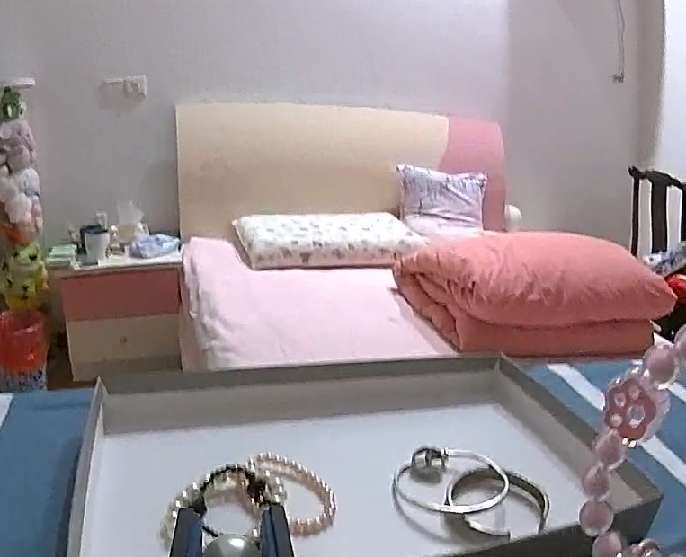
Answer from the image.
Okay, pixel [569, 99] versus pixel [95, 179]: which one's closer to the camera?
Answer:
Pixel [95, 179].
Could you estimate how far pixel [458, 216] is from the camera?
Answer:
2.35 m.
How far is pixel [160, 367] from me, looking through this camera?
Answer:
1.97 m.
